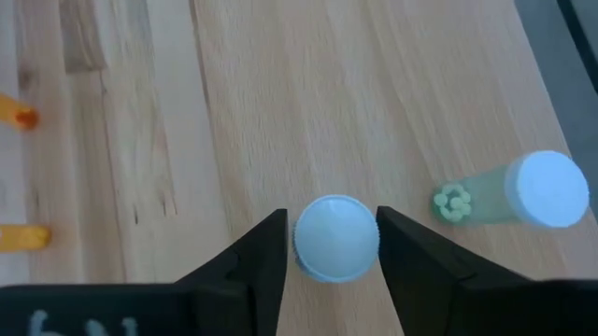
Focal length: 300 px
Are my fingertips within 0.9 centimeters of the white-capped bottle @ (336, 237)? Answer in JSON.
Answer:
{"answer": false}
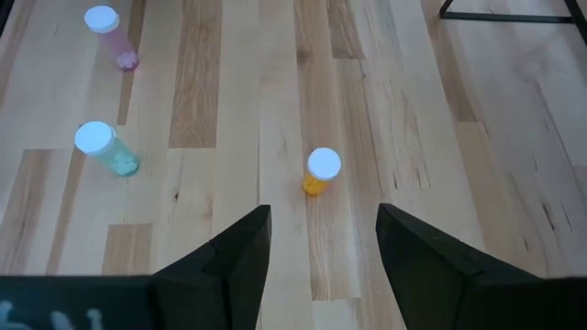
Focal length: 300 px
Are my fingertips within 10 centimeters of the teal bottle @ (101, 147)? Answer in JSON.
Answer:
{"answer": false}
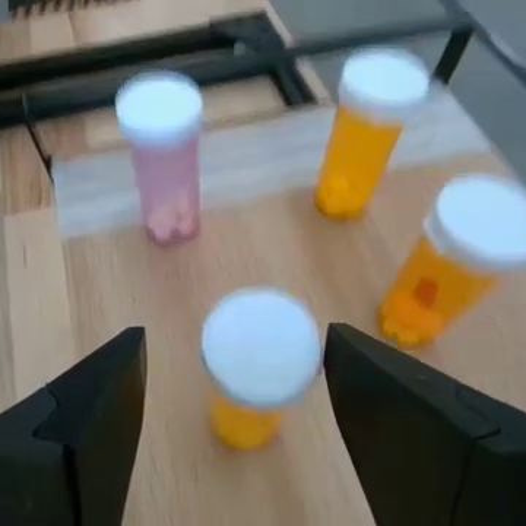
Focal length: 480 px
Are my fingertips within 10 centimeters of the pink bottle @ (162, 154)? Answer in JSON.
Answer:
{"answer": true}
